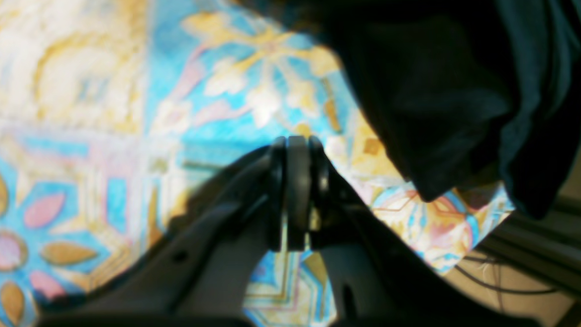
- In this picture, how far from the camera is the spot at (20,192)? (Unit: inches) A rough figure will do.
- That's 4 inches.
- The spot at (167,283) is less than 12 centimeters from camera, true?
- Yes
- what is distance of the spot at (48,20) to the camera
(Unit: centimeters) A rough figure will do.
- It's roughly 9 centimeters from the lens.
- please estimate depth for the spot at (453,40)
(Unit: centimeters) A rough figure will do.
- 12 centimeters, roughly.
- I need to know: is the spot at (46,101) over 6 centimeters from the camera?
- Yes
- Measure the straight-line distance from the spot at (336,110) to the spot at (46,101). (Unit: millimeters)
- Roughly 111 millimeters.
